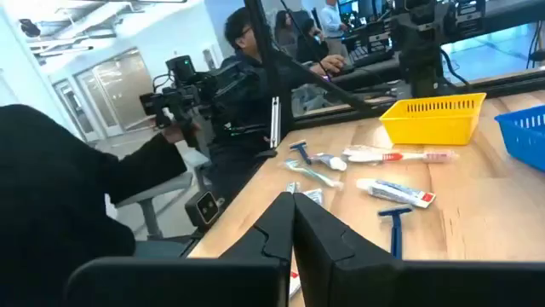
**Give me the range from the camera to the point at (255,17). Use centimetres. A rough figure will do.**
70 centimetres

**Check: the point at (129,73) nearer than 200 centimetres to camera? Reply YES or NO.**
NO

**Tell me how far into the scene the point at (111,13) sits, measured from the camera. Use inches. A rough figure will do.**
136 inches

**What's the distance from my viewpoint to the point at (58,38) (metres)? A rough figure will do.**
3.30 metres

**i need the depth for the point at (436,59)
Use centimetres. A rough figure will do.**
61 centimetres

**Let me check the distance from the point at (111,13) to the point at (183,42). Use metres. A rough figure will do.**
0.90 metres

